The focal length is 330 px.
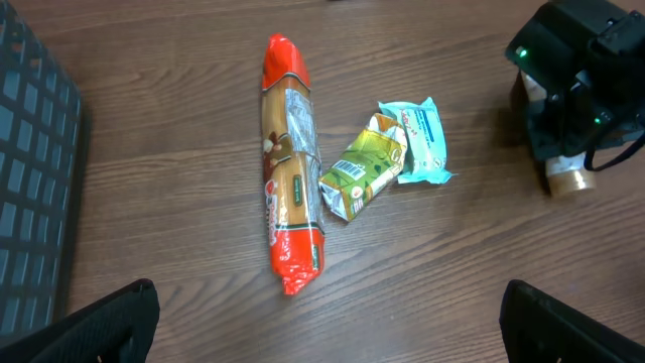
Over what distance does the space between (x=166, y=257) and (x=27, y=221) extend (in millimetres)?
129

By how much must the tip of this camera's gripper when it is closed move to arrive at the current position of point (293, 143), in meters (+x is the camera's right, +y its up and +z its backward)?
(-0.032, 0.076, -0.262)

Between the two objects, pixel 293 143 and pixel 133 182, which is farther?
pixel 133 182

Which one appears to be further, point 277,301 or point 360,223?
point 360,223

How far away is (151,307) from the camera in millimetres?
89

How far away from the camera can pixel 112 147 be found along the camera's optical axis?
39.9 cm

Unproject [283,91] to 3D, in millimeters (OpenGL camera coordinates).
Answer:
(-46, 104, -374)

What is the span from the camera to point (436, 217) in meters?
0.410

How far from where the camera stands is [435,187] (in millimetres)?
422

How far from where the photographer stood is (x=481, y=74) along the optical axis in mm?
482

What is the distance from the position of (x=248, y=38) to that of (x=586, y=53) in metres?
0.390

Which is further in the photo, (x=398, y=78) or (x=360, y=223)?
(x=398, y=78)

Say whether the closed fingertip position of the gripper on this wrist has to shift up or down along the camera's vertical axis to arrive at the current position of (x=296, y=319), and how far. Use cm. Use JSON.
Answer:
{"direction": "down", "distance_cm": 11.8}

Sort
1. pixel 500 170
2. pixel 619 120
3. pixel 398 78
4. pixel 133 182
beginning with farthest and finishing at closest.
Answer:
pixel 398 78 > pixel 500 170 > pixel 133 182 > pixel 619 120

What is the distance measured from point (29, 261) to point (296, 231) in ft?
0.766

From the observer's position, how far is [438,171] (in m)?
0.395

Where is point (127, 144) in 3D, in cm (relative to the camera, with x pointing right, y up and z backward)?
(-24.2, 4.7, -40.1)

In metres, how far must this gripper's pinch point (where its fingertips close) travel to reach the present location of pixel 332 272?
0.293

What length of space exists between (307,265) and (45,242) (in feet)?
0.812

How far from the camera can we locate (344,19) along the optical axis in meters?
0.488

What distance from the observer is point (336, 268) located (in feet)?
1.251

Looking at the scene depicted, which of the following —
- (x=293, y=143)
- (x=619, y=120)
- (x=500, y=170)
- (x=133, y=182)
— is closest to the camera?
(x=619, y=120)

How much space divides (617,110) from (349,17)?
1.178ft

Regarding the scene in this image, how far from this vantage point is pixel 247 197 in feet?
1.299

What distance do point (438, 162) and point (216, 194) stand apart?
0.888 ft

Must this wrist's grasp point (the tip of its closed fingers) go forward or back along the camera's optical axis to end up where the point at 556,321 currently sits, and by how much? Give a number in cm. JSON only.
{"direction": "back", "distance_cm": 2.5}

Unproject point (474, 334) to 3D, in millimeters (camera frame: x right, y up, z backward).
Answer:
(173, -175, -373)
